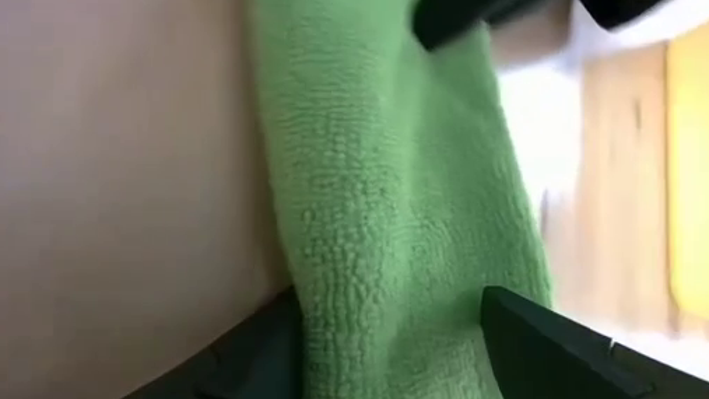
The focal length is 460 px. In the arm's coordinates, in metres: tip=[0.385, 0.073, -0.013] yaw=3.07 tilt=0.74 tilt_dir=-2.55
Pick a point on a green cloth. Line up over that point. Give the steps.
Green cloth: at (409, 230)
Spot straight below the gripper: (408, 306)
Error right in the image ≈ -0.003 m
Error up in the image ≈ 0.018 m
Image right, in the arm's axes = (cos(yaw), sin(yaw)) = (cos(3.07), sin(3.07)) = (-0.997, 0.072)
Image up, in the arm's axes = (-sin(yaw), cos(yaw)) = (-0.072, -0.997)
Move = error right × image right + error up × image up = -0.003 × (-0.997, 0.072) + 0.018 × (-0.072, -0.997) = (0.002, -0.018) m
New position = tip + move = (0.385, 0.073) + (0.002, -0.018) = (0.387, 0.055) m
Length of the move = √(0.002² + (-0.018)²) = 0.018 m
Lined up already (within 0.02 m)? 0.018 < 0.02, so yes
